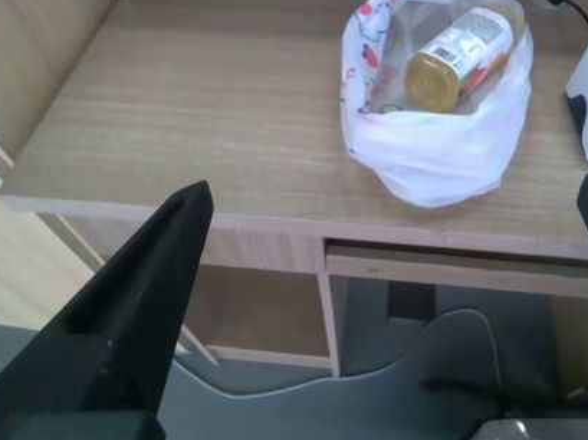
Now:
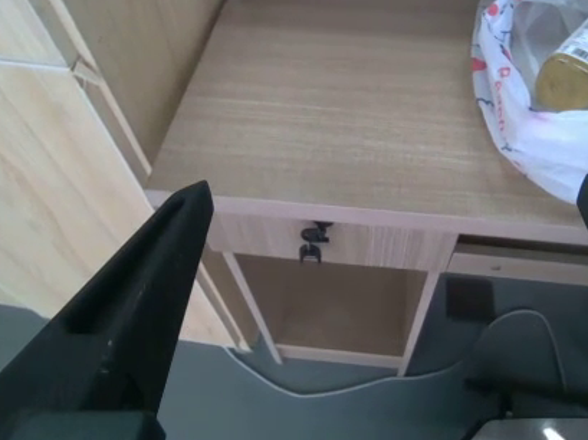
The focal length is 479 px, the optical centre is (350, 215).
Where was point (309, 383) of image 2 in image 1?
[244, 384]
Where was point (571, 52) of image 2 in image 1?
[432, 51]
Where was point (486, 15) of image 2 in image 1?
[359, 14]
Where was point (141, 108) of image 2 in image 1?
[2, 112]
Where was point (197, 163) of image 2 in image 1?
[55, 167]
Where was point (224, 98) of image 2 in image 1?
[95, 101]
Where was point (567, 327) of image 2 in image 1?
[506, 326]
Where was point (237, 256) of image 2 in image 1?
hidden
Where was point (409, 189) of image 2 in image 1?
[261, 191]
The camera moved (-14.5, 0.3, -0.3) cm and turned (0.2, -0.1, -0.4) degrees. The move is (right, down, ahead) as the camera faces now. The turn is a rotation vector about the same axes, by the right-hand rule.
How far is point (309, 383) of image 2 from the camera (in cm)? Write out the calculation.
Same point in image 1: (244, 384)
Lens distortion: small
Without the rotation = (244, 384) rotated by (-0.2, 0.1, 0.4) degrees = (244, 385)
Disparity in x = 244 - 309 = -65 px
Pixels from centre = 244 - 350 = -106 px
Depth = (focal length * move right - pixels from centre * move ahead) / disparity = (479 * (-14.5) - (-106) * (-0.3)) / (-65) = (-6945.5 - 31.8) / (-65) = -6977.3 / (-65) = 107.3 cm
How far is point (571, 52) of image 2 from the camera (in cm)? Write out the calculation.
Same point in image 1: (432, 51)
Lens distortion: small
Without the rotation = (432, 51) rotated by (-0.2, 0.1, 0.4) degrees = (434, 53)
Disparity in x = 434 - 571 = -137 px
Pixels from centre = 434 - 350 = 84 px
Depth = (focal length * move right - pixels from centre * move ahead) / disparity = (479 * (-14.5) - 84 * (-0.3)) / (-137) = (-6945.5 - (-25.2)) / (-137) = -6920.3 / (-137) = 50.5 cm
